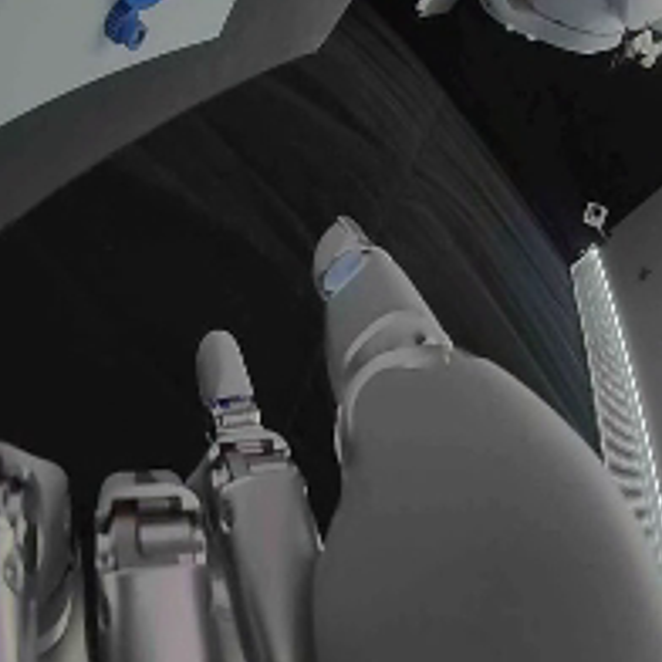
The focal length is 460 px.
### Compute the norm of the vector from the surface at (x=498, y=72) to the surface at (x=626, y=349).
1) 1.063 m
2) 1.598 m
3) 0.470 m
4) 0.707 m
2

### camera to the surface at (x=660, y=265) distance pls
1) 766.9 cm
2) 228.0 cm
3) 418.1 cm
2

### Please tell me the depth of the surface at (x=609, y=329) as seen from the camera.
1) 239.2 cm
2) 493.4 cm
1

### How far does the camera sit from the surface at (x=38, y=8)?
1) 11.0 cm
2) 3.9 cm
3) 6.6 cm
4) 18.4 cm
4

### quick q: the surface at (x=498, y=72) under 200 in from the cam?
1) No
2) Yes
2

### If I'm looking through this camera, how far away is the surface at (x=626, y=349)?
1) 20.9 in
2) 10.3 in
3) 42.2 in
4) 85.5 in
4

